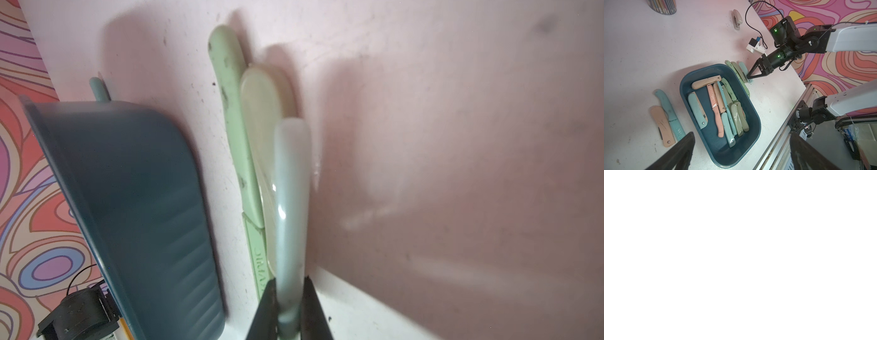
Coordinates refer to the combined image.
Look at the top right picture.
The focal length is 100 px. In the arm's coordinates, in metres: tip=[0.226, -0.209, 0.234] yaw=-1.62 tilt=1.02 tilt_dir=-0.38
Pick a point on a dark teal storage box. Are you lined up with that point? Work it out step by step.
Dark teal storage box: pixel (722, 153)
Going straight down, the gripper lands at: (704, 136)
Offset right in the image: about 0.052 m
Offset up in the image: about -0.039 m
Image right, in the arm's axes = (cos(yaw), sin(yaw)) = (cos(-1.62), sin(-1.62)) = (-0.049, -0.999)
Image up, in the arm's axes = (-sin(yaw), cos(yaw)) = (0.999, -0.049)
Move = offset right * image right + offset up * image up = 0.052 * (-0.049, -0.999) + (-0.039) * (0.999, -0.049) = (-0.042, -0.050) m
Target = tip + move = (0.226, -0.209) + (-0.042, -0.050) = (0.184, -0.259) m
Distance to move = sqrt((-0.042)^2 + (-0.050)^2) = 0.065 m
Lined up (within 0.02 m)? 0.065 >= 0.02, so no
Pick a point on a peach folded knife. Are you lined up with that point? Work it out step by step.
Peach folded knife: pixel (662, 125)
Going straight down, the gripper lands at: (704, 136)
Offset right in the image: about -0.100 m
Offset up in the image: about 0.022 m
Image right, in the arm's axes = (cos(yaw), sin(yaw)) = (cos(-1.62), sin(-1.62)) = (-0.049, -0.999)
Image up, in the arm's axes = (-sin(yaw), cos(yaw)) = (0.999, -0.049)
Move = offset right * image right + offset up * image up = -0.100 * (-0.049, -0.999) + 0.022 * (0.999, -0.049) = (0.027, 0.099) m
Target = tip + move = (0.226, -0.209) + (0.027, 0.099) = (0.253, -0.110) m
Distance to move = sqrt(0.027^2 + 0.099^2) = 0.103 m
Lined up (within 0.02 m)? 0.103 >= 0.02, so no
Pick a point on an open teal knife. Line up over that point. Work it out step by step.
Open teal knife: pixel (668, 110)
Going straight down, the gripper lands at: (704, 136)
Offset right in the image: about -0.096 m
Offset up in the image: about 0.055 m
Image right, in the arm's axes = (cos(yaw), sin(yaw)) = (cos(-1.62), sin(-1.62)) = (-0.049, -0.999)
Image up, in the arm's axes = (-sin(yaw), cos(yaw)) = (0.999, -0.049)
Move = offset right * image right + offset up * image up = -0.096 * (-0.049, -0.999) + 0.055 * (0.999, -0.049) = (0.060, 0.093) m
Target = tip + move = (0.226, -0.209) + (0.060, 0.093) = (0.286, -0.116) m
Distance to move = sqrt(0.060^2 + 0.093^2) = 0.111 m
Lined up already (within 0.02 m)? 0.111 >= 0.02, so no
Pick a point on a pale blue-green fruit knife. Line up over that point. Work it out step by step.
Pale blue-green fruit knife: pixel (743, 67)
Going straight down, the gripper lands at: (704, 136)
Offset right in the image: about 0.120 m
Offset up in the image: about 0.245 m
Image right, in the arm's axes = (cos(yaw), sin(yaw)) = (cos(-1.62), sin(-1.62)) = (-0.049, -0.999)
Image up, in the arm's axes = (-sin(yaw), cos(yaw)) = (0.999, -0.049)
Move = offset right * image right + offset up * image up = 0.120 * (-0.049, -0.999) + 0.245 * (0.999, -0.049) = (0.239, -0.132) m
Target = tip + move = (0.226, -0.209) + (0.239, -0.132) = (0.465, -0.341) m
Distance to move = sqrt(0.239^2 + (-0.132)^2) = 0.273 m
Lined up already (within 0.02 m)? 0.273 >= 0.02, so no
